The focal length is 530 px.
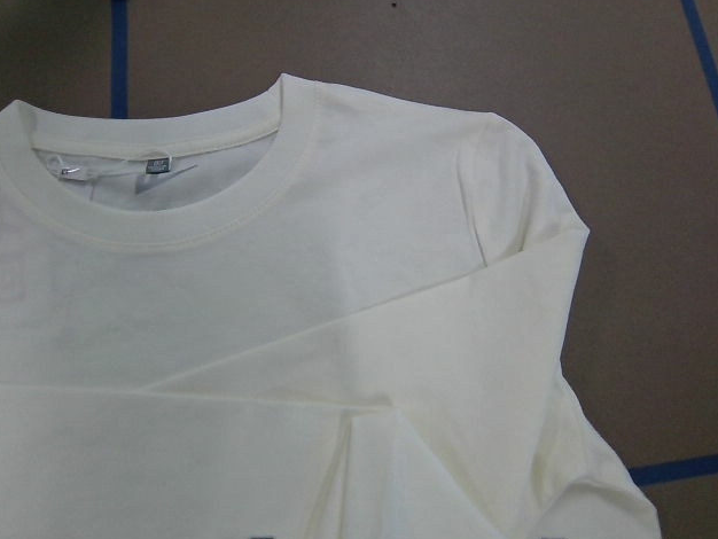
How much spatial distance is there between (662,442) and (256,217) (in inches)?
10.51

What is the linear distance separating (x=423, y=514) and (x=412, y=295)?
11.7cm

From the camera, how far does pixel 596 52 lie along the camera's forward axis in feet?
1.195

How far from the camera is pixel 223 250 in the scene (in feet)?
1.027

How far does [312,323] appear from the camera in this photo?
0.999 feet

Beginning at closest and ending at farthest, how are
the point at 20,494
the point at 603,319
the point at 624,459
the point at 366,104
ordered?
the point at 20,494, the point at 624,459, the point at 603,319, the point at 366,104

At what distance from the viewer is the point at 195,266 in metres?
0.310

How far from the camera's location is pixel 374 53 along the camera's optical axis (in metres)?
0.356

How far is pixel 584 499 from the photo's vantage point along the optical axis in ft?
0.928

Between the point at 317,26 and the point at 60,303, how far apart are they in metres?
0.238

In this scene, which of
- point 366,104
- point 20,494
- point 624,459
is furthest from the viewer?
point 366,104

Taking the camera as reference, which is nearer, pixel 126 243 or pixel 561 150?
pixel 126 243

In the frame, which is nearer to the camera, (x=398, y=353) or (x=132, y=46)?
(x=398, y=353)

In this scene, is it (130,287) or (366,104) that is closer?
(130,287)

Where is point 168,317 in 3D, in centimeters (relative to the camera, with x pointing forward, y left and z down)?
(30.1, 10.8, 2.7)

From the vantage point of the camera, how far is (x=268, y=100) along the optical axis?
1.117 feet

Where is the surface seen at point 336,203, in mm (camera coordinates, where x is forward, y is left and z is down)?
(324, 14, -40)

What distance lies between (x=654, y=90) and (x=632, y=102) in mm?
20

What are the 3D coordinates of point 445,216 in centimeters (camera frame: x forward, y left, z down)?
(32.5, -5.3, -3.3)

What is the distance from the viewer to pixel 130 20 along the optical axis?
35.2 centimetres

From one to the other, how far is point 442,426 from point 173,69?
0.278m

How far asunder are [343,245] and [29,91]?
0.223 m

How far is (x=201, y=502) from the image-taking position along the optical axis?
274 mm
